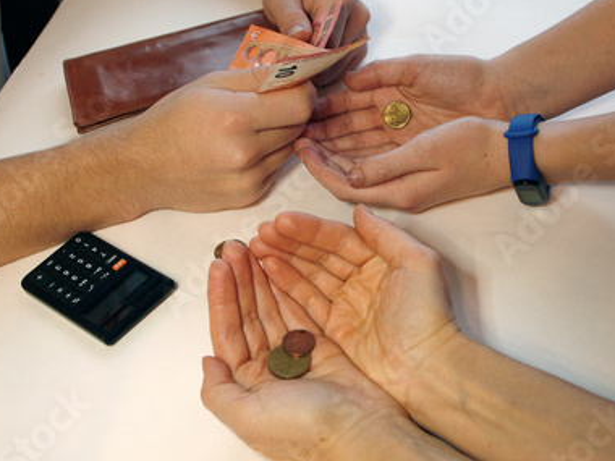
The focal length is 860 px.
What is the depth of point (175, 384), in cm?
54.5
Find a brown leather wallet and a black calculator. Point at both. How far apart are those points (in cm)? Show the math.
Brown leather wallet: at (149, 68), depth: about 68.9 cm
Black calculator: at (97, 287), depth: about 58.1 cm
Difference across the image: about 16.8 cm
Depth difference = 68.9 - 58.1 = 10.8 cm
Distance = sqrt(difference across the image^2 + depth difference^2) = sqrt(16.8^2 + 10.8^2) = 20.0 cm
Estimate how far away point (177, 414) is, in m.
0.533
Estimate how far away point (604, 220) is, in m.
0.595
